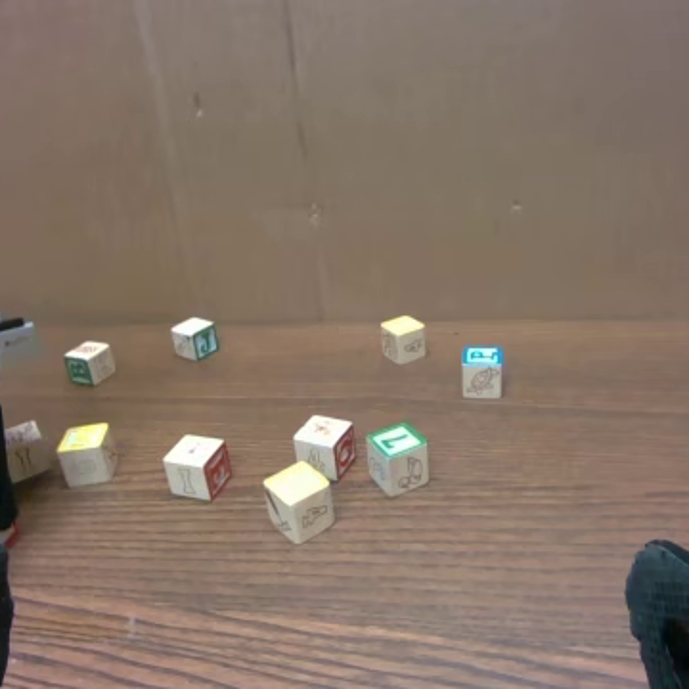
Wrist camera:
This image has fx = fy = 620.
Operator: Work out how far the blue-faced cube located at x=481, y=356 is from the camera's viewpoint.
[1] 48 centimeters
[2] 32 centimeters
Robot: [1] 48 centimeters
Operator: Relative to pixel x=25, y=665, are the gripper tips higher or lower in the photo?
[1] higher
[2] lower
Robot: [1] higher
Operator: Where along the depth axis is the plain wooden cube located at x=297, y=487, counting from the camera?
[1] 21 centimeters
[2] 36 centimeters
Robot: [2] 36 centimeters
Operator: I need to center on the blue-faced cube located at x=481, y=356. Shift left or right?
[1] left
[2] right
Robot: [2] right
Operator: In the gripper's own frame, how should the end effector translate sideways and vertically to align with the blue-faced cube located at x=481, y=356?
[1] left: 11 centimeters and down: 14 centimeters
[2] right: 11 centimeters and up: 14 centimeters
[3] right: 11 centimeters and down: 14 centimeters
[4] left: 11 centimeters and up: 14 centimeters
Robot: [3] right: 11 centimeters and down: 14 centimeters
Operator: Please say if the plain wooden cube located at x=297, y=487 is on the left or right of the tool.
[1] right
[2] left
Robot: [2] left
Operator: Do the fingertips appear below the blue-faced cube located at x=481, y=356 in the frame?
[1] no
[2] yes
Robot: [2] yes
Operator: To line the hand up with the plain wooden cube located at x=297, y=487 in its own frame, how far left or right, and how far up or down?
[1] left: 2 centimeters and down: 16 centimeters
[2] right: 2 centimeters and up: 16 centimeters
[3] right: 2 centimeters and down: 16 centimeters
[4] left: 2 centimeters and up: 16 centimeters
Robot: [1] left: 2 centimeters and down: 16 centimeters
